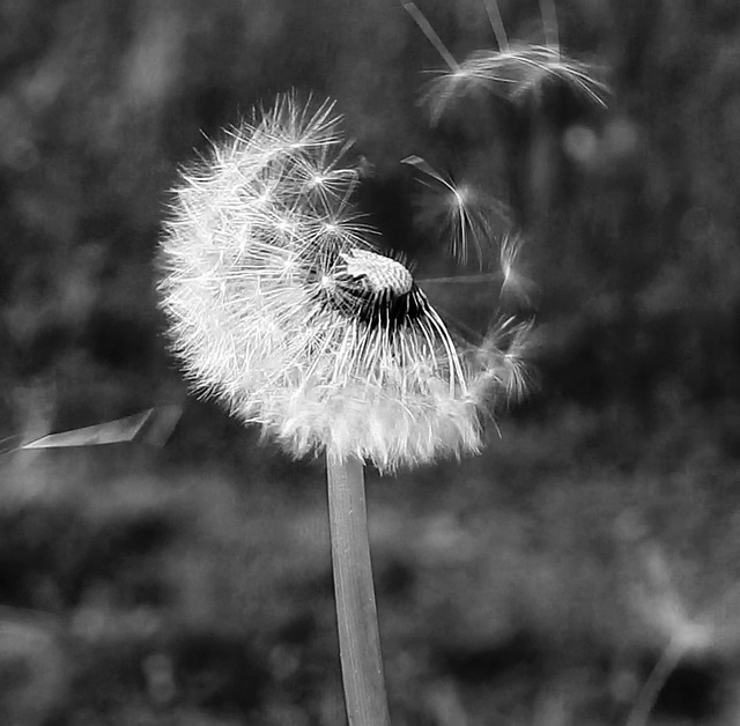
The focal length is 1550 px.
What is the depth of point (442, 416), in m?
0.178
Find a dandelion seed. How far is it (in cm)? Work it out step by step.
Pixel: (312, 303)
Endpoints: (205, 161), (430, 459)
Size in the image = sqrt((430 - 205)**2 + (459 - 161)**2) = 373 px
True size ~ 4.2 cm
Distance = focal length * true size / size in the image = 1550 * 4.2 / 373 = 17.5 cm
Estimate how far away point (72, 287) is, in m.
0.202
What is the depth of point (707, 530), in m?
0.211
